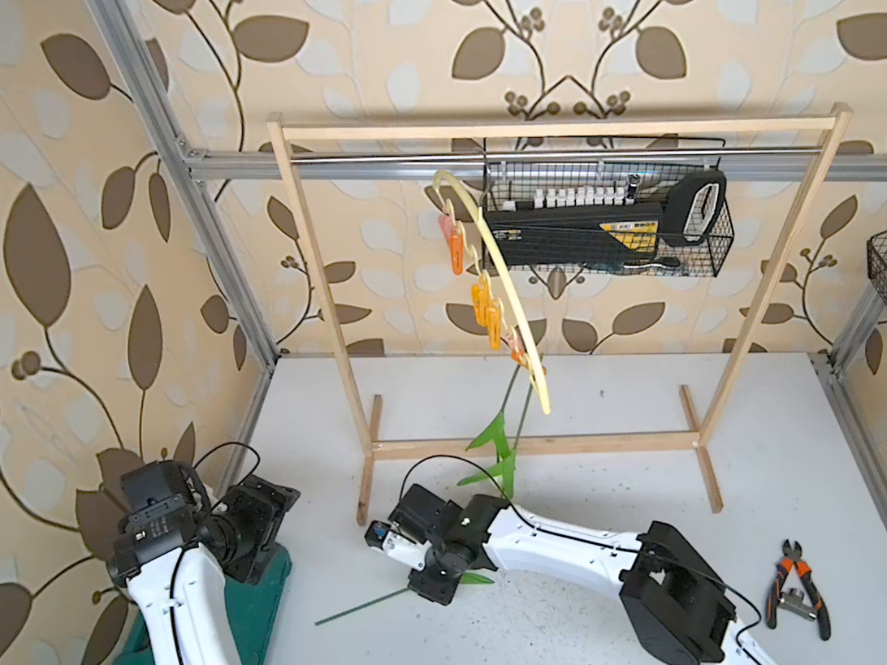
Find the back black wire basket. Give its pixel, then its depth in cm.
(602, 206), 85.1 cm
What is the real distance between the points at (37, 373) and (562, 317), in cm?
83.1
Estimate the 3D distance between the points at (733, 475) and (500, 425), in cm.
43.4
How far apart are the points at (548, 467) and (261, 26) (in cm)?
77.8
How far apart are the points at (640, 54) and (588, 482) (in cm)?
65.1
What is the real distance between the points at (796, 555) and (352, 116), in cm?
95.4
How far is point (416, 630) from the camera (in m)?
0.887
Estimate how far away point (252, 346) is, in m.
1.214
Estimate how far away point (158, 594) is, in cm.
48.8
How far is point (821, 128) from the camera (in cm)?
64.1
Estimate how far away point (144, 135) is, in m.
0.881
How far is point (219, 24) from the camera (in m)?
0.805
